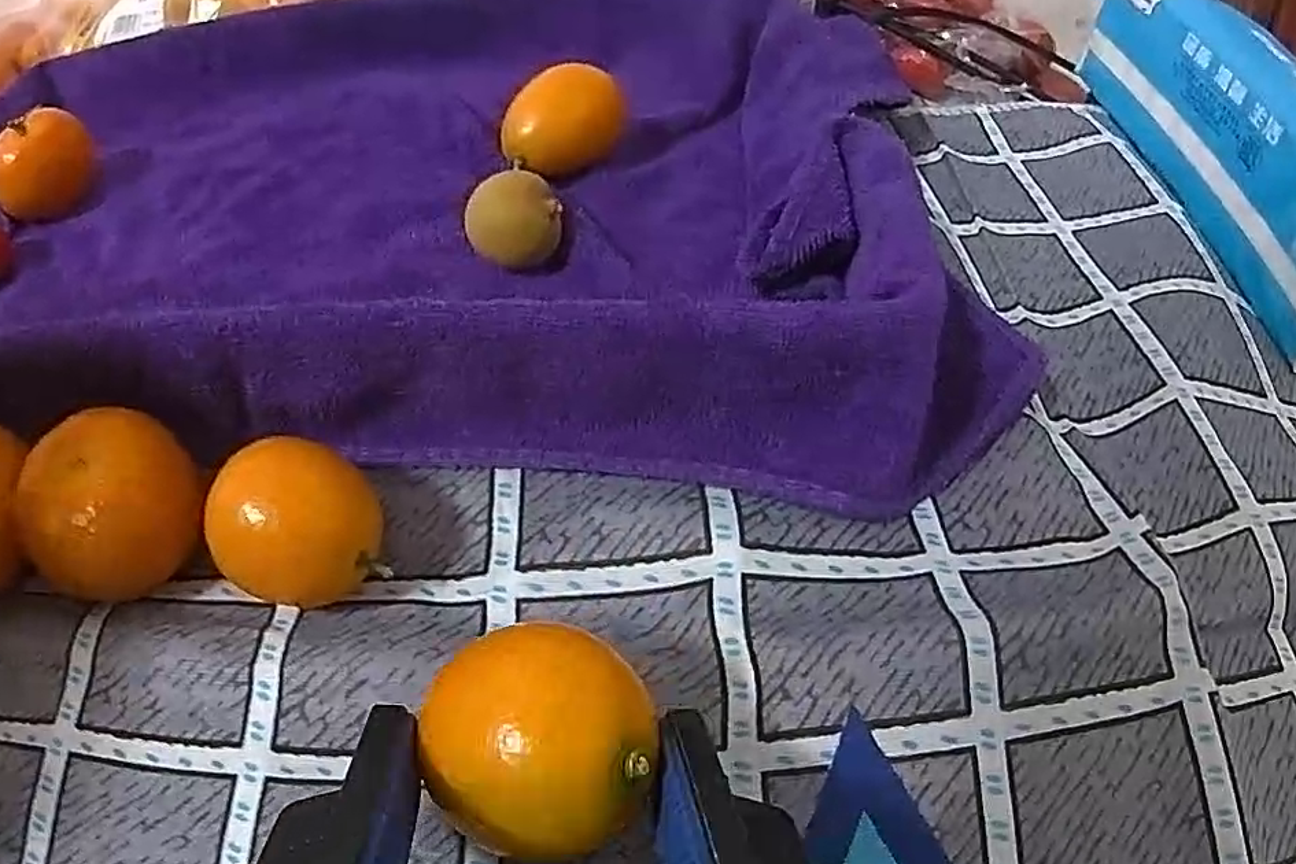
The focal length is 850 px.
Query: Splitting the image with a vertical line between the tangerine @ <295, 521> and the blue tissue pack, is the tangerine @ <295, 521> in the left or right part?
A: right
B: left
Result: B
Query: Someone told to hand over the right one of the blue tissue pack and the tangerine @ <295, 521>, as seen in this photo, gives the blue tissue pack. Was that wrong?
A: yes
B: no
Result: B
